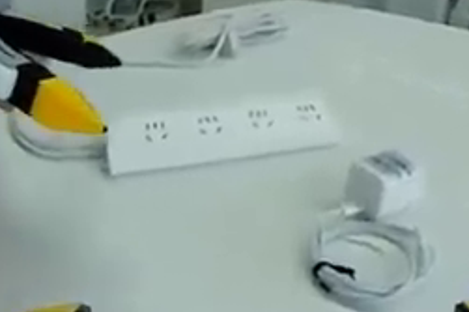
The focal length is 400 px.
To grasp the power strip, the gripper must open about 4.5cm.
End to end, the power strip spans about 20.0cm.
